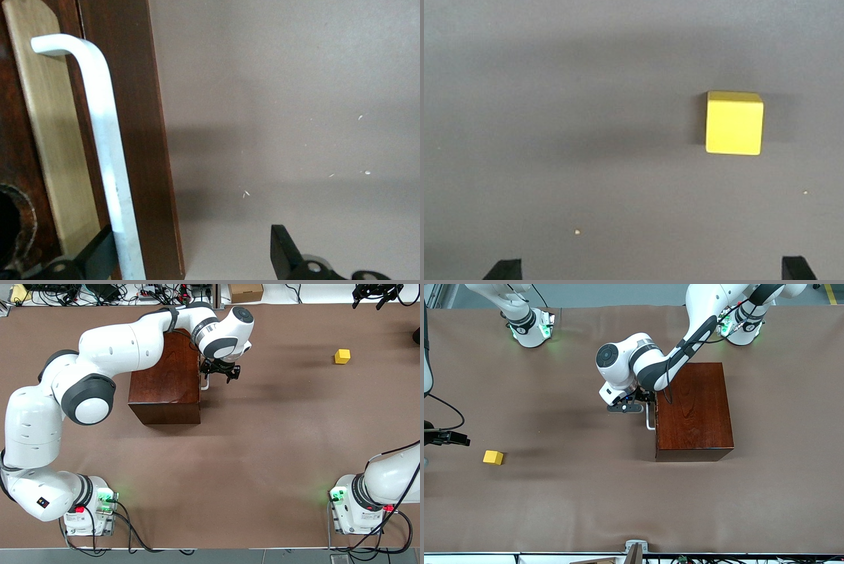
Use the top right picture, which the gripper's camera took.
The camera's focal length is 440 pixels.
The gripper's remaining advance to be level with the block at (734, 123) is 24 cm.
Per the wrist feed, pointing the jaws at the block at (734, 123) needs a move up.
Taken left-right from the claw, the block at (734, 123) is located 6 cm to the right.
